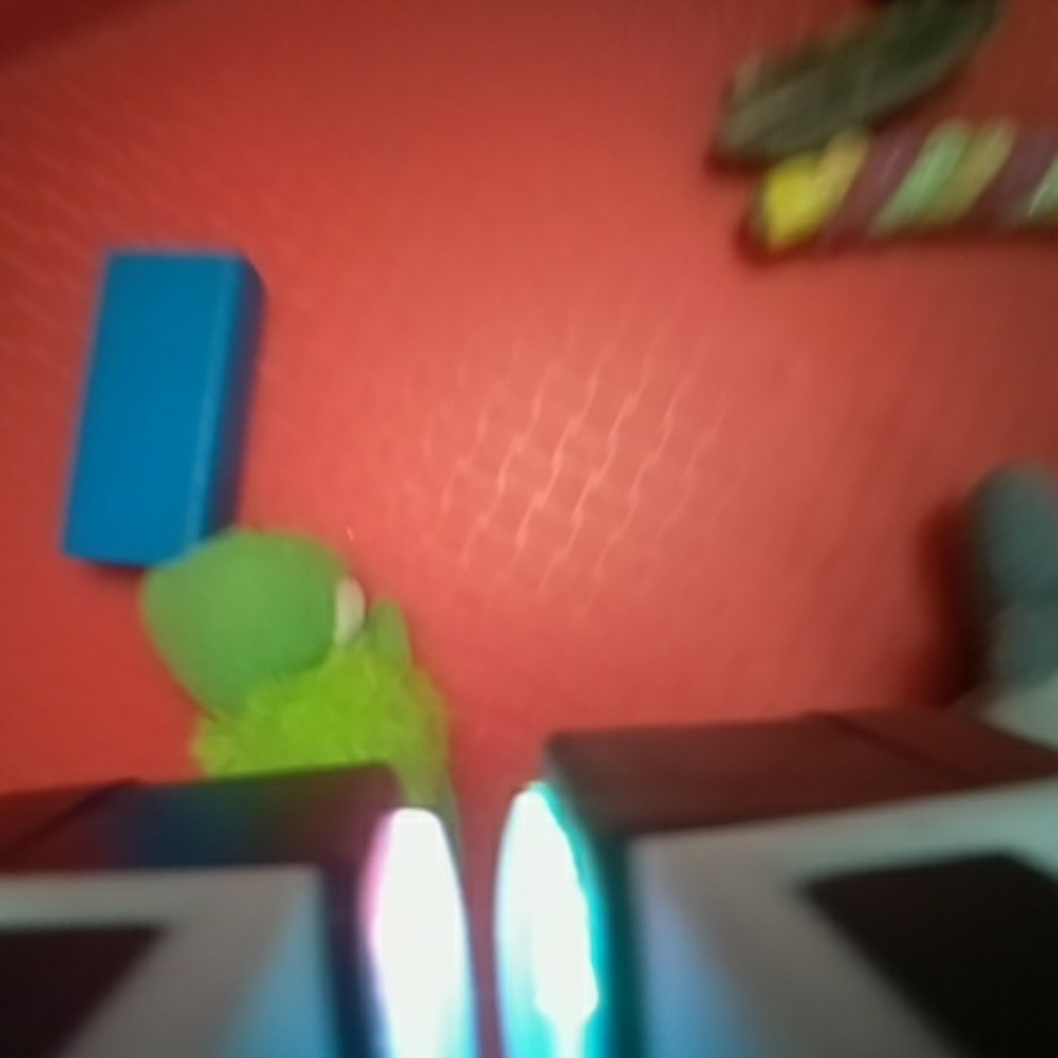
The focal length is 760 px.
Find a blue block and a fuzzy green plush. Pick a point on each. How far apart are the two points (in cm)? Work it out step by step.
Blue block: at (158, 446), depth ≈ 14.1 cm
Fuzzy green plush: at (302, 675), depth ≈ 12.2 cm
Offset across the image ≈ 5.1 cm
Depth offset = 14.1 − 12.2 = 1.9 cm
Total distance = √(offset across the image² + depth offset²) = √(5.1² + 1.9²) = 5.4 cm
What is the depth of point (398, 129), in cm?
15.9
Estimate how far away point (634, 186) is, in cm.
15.6
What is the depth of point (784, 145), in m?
0.149
